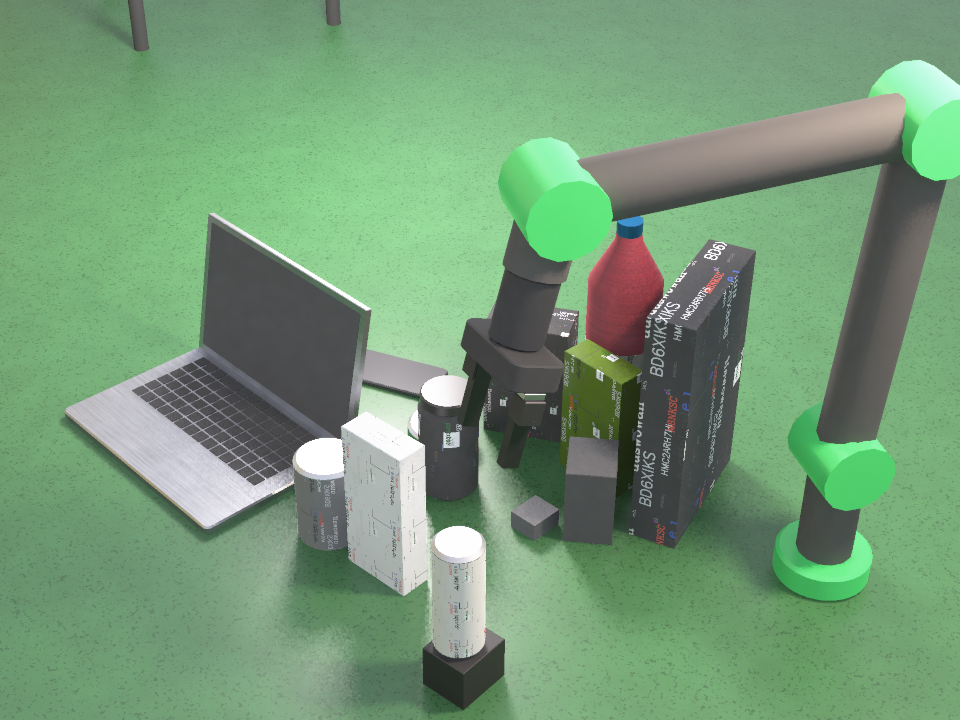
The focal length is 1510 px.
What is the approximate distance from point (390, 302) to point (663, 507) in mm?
613

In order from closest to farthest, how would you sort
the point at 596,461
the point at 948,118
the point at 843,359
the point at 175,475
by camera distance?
the point at 948,118
the point at 843,359
the point at 596,461
the point at 175,475

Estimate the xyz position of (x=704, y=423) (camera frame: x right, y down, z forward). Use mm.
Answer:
(250, 71, 1681)

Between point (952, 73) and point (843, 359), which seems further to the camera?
point (952, 73)

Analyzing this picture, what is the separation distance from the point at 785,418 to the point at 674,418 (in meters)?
0.352

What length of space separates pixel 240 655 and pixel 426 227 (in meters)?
0.920

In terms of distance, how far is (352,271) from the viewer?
2.212 meters

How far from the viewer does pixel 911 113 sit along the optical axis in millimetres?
1345

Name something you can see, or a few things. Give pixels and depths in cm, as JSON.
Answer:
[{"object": "box", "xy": [464, 671], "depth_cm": 148.6}]

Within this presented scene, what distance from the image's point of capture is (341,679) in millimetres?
1547

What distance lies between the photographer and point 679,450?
5.369ft

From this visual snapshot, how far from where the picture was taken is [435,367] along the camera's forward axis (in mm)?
1995

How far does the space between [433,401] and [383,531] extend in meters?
0.172

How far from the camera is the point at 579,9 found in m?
3.061

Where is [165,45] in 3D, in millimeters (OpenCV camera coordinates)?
(-603, -603, 2898)

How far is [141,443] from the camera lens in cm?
185.0

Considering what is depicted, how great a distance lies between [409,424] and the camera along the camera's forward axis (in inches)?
72.83

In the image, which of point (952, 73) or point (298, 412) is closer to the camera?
point (298, 412)
